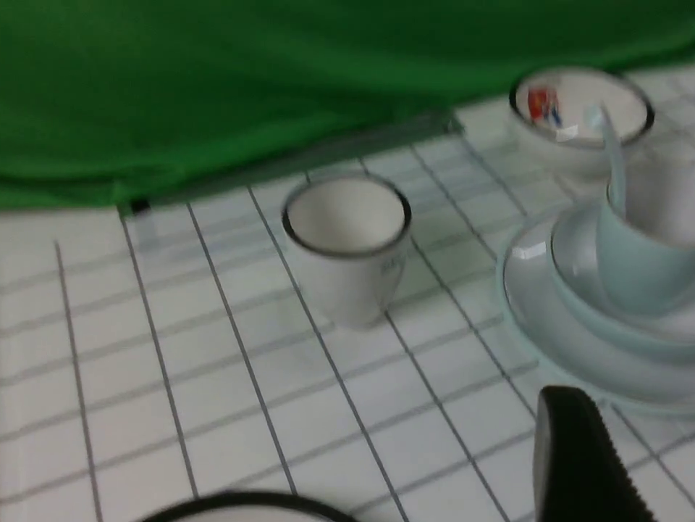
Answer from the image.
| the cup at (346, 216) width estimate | 2.7 inches |
